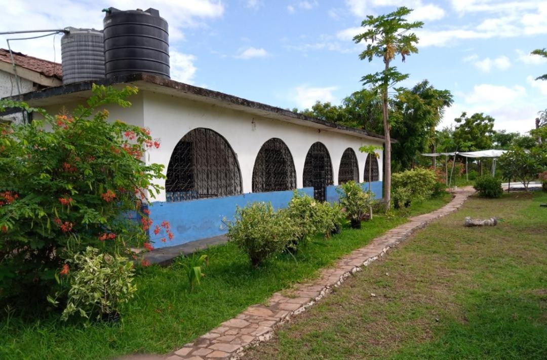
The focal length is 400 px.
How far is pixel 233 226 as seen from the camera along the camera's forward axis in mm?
5121

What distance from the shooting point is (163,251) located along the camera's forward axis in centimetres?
589

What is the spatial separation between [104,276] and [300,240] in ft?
11.1

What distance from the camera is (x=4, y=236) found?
3172 mm

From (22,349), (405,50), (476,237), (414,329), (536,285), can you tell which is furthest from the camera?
(405,50)

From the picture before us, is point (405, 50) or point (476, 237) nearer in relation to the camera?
point (476, 237)

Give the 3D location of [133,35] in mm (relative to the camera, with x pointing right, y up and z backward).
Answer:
(-2223, 2304, -6363)

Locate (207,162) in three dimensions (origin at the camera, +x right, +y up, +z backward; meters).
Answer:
(-1.29, 0.35, -7.85)

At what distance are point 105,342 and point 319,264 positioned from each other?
3.21 metres

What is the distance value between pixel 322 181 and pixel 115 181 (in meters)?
9.23

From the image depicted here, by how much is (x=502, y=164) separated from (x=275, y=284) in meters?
16.7

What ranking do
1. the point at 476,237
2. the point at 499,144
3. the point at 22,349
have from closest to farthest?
the point at 22,349 → the point at 476,237 → the point at 499,144

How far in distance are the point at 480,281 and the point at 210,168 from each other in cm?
475

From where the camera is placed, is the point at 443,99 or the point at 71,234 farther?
the point at 443,99

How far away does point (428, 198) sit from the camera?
16.6 meters

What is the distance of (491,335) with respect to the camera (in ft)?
11.0

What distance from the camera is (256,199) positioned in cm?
861

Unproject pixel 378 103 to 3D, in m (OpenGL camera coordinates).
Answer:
(5.03, 3.69, -19.20)

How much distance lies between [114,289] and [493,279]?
14.4 feet

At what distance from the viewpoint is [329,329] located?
359 cm

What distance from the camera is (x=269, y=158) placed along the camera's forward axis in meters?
9.77

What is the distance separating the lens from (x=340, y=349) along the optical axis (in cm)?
320
